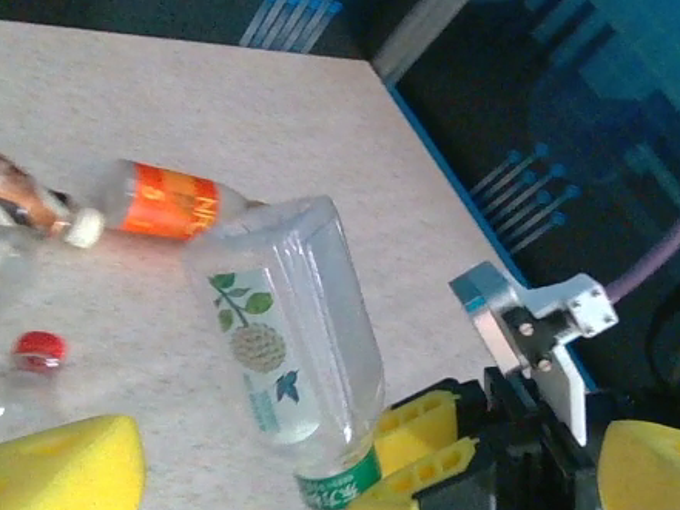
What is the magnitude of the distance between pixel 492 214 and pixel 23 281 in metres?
0.661

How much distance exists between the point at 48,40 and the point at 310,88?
33.5 cm

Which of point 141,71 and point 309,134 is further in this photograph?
point 309,134

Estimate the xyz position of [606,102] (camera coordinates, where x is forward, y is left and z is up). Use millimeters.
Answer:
(760, -348, 199)

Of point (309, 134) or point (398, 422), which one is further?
point (309, 134)

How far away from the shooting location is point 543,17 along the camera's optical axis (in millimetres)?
796

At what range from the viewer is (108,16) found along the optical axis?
0.632 meters

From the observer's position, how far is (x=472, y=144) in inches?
35.72

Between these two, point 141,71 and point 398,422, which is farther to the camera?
point 141,71

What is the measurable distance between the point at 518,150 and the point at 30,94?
2.049ft

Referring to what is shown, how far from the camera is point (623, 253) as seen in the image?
2.553 feet

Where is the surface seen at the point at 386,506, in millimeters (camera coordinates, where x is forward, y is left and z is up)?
(261, -20, -108)

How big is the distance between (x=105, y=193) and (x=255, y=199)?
6.82 inches

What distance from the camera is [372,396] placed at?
0.270m

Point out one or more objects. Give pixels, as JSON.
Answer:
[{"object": "clear bottle", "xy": [287, 324]}]

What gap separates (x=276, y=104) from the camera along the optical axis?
29.60 inches

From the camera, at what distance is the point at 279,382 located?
0.240 metres

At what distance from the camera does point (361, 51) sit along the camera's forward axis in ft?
3.043
